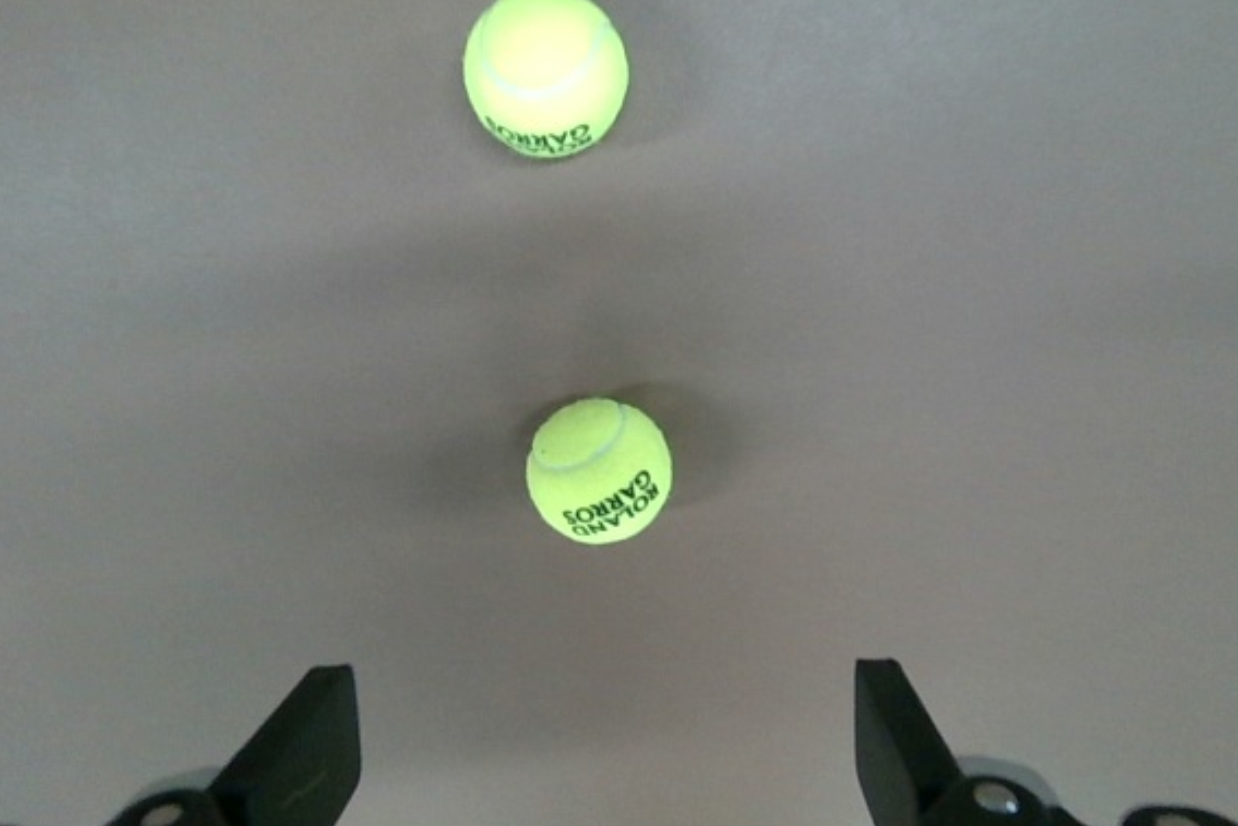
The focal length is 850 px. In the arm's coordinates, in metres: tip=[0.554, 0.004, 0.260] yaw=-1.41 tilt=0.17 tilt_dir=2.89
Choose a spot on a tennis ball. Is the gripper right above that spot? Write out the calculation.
Tennis ball: at (542, 57)
Going straight down, the gripper lands at: (670, 350)
Error right in the picture ≈ -0.045 m
Error up in the picture ≈ 0.130 m
Picture right, in the arm's axes = (cos(yaw), sin(yaw)) = (cos(-1.41), sin(-1.41)) = (0.160, -0.987)
Picture up, in the arm's axes = (-sin(yaw), cos(yaw)) = (0.987, 0.160)
Move = error right × picture right + error up × picture up = -0.045 × (0.160, -0.987) + 0.130 × (0.987, 0.160) = (0.121, 0.065) m
New position = tip + move = (0.554, 0.004) + (0.121, 0.065) = (0.675, 0.069) m
Length of the move = √(0.121² + 0.065²) = 0.137 m
Lined up (within 0.02 m)? 0.137 ≥ 0.02, so no
